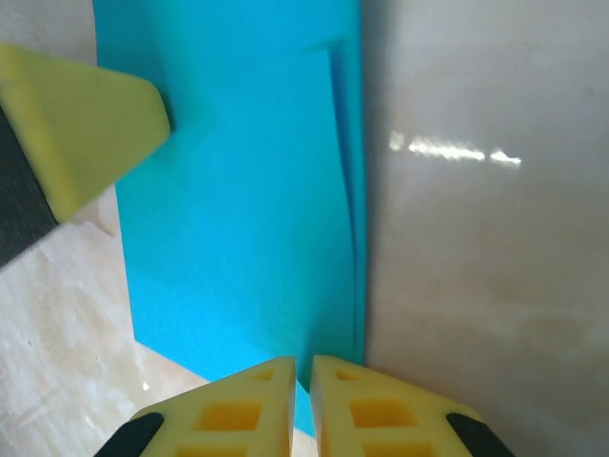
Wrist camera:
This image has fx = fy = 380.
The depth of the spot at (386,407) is 7.0 centimeters.
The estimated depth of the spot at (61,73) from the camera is 6.8 centimeters.
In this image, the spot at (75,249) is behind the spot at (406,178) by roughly 8.3 centimeters.
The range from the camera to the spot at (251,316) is 9.9 centimeters.
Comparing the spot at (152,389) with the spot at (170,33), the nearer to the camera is the spot at (170,33).
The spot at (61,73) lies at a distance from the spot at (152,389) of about 11.6 centimeters.
